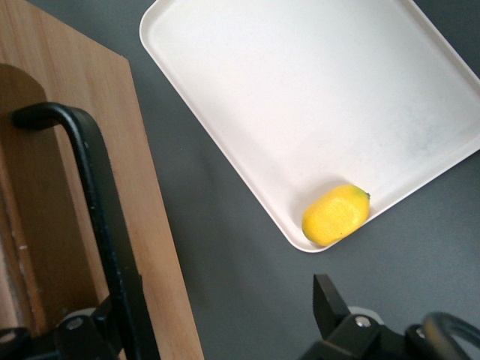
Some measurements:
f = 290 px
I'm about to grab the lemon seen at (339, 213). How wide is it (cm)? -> I'd put it at 5.0 centimetres.
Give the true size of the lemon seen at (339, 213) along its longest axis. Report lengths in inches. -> It's about 3.3 inches long.
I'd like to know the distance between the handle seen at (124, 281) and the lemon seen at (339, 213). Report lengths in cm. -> Roughly 25.6 centimetres.
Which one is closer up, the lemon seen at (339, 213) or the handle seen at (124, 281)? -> The handle is closer.
